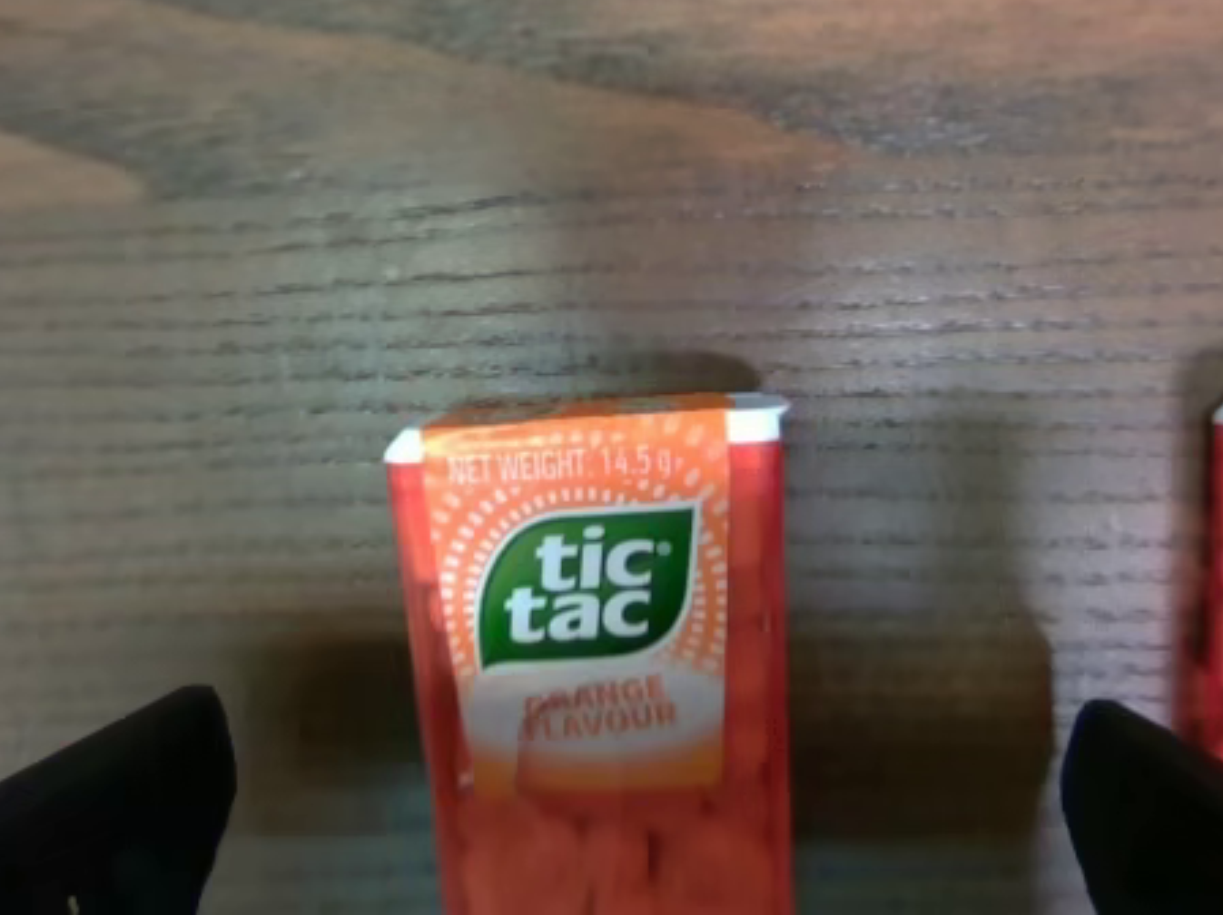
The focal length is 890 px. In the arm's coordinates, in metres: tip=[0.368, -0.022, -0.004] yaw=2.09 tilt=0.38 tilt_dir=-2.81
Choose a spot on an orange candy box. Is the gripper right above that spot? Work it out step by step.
Orange candy box: at (592, 657)
Going straight down, the gripper lands at: (631, 753)
Offset right in the picture ≈ -0.003 m
Offset up in the picture ≈ 0.015 m
Picture right, in the arm's axes = (cos(yaw), sin(yaw)) = (cos(2.09), sin(2.09)) = (-0.496, 0.868)
Picture up, in the arm's axes = (-sin(yaw), cos(yaw)) = (-0.868, -0.496)
Move = offset right × picture right + offset up × picture up = -0.003 × (-0.496, 0.868) + 0.015 × (-0.868, -0.496) = (-0.012, -0.010) m
Goal = tip + move = (0.368, -0.022) + (-0.012, -0.010) = (0.356, -0.032) m
Length of the move = √((-0.012)² + (-0.010)²) = 0.016 m
Lined up (within 0.02 m)? 0.016 < 0.02, so yes
